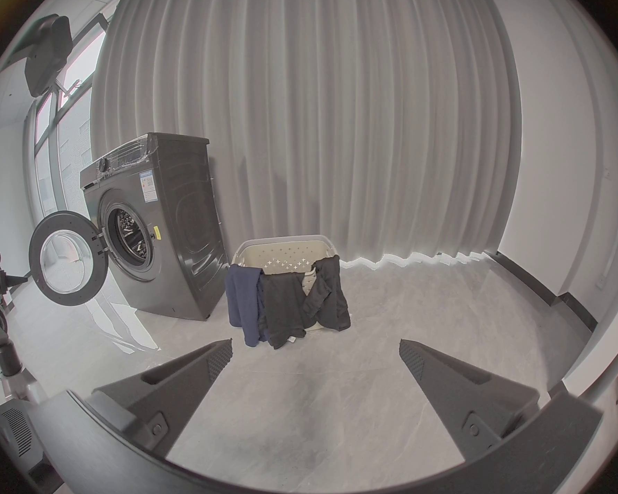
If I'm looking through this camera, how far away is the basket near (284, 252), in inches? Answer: 32.7
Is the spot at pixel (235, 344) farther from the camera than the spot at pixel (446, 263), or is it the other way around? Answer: spot at pixel (446, 263)
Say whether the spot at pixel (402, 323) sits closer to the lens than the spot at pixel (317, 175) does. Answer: Yes.
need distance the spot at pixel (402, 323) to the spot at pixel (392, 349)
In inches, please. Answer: 6.5
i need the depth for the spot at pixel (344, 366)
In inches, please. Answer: 23.2
